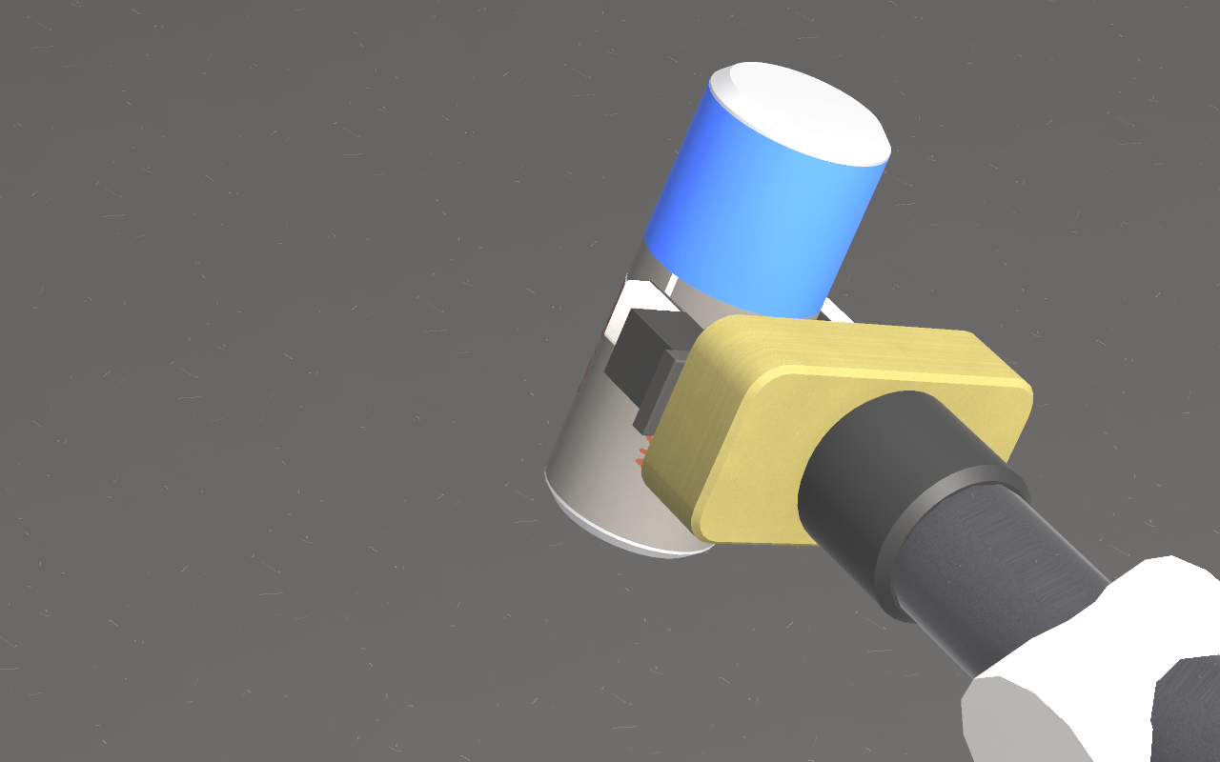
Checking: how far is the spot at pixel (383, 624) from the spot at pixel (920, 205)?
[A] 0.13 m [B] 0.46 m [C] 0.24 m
[B] 0.46 m
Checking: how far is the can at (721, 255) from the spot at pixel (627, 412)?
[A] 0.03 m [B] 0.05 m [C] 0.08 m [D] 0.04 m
[B] 0.05 m
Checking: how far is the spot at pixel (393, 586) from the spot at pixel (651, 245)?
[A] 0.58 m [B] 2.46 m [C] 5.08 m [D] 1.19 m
[D] 1.19 m
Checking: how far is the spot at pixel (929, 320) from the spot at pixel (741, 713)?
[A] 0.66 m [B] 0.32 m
[B] 0.32 m
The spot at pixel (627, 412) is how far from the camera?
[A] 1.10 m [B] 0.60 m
[A] 1.10 m
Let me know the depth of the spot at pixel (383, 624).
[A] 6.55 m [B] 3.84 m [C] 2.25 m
[C] 2.25 m
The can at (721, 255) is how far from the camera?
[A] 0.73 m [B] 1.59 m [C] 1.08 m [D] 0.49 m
[C] 1.08 m
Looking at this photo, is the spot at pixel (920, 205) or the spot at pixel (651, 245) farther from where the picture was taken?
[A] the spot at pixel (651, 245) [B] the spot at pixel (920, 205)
[B] the spot at pixel (920, 205)
